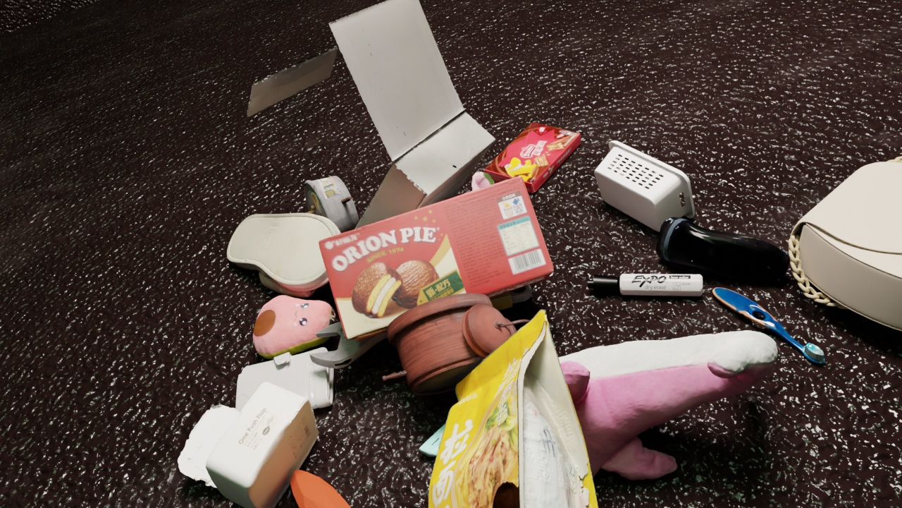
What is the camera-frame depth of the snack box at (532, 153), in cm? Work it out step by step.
Edge pixels: (484, 170), (580, 134)
Real span across the view ≈ 15.5 cm
Apparent span = √((580 - 484)² + (170 - 134)²) = 103 px
Focal length ≈ 650 px
Depth = focal length · real span / apparent span = 650 · 15.5 / 103 = 97.8 cm
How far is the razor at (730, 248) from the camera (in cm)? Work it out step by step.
Edge pixels: (658, 238), (786, 270)
Real span across the view ≈ 15.1 cm
Apparent span = √((786 - 658)² + (270 - 238)²) = 132 px
Depth = focal length · real span / apparent span = 650 · 15.1 / 132 = 74.4 cm
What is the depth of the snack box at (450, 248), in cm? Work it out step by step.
Edge pixels: (331, 292), (539, 225)
Real span across the view ≈ 24.2 cm
Apparent span = √((539 - 331)² + (292 - 225)²) = 219 px
Depth = focal length · real span / apparent span = 650 · 24.2 / 219 = 71.8 cm
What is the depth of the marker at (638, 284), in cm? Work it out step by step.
Edge pixels: (587, 284), (703, 285)
Real span across the view ≈ 13.3 cm
Apparent span = √((703 - 587)² + (285 - 284)²) = 116 px
Depth = focal length · real span / apparent span = 650 · 13.3 / 116 = 74.5 cm
